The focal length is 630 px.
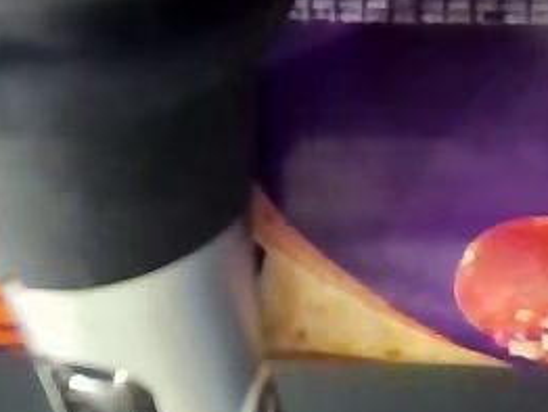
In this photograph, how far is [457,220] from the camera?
77 mm

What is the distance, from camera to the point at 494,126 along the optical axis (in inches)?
2.80

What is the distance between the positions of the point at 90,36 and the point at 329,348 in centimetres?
5.7

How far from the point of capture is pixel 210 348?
0.074 metres

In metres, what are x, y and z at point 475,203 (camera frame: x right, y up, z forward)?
(0.024, 0.000, 0.075)

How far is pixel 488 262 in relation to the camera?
7.9cm

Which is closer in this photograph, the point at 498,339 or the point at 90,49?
the point at 90,49

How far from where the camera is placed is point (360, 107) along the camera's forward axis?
0.072 meters

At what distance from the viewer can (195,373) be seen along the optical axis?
0.075 meters

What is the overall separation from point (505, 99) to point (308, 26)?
0.079 feet

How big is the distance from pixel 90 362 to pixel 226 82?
0.035 m

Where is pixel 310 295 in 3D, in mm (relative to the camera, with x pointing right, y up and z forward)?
(5, -11, 85)

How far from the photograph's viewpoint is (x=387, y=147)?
7.3 centimetres

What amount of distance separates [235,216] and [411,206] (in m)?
0.022

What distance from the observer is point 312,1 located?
7.0 centimetres

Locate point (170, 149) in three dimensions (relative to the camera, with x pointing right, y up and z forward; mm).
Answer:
(-9, 5, 58)

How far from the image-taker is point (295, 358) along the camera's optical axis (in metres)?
0.095

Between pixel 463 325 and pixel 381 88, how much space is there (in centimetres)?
3.4

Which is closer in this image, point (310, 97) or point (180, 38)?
point (180, 38)

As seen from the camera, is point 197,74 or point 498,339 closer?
point 197,74
